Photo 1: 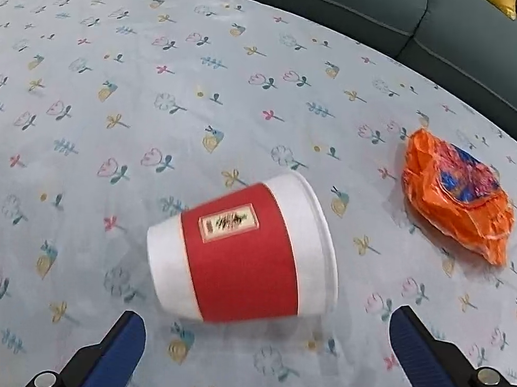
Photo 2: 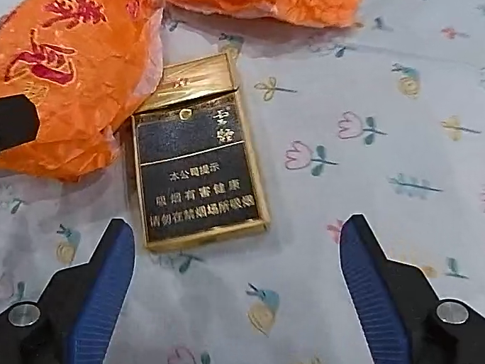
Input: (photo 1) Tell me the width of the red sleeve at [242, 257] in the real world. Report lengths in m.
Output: Maybe 0.047 m.
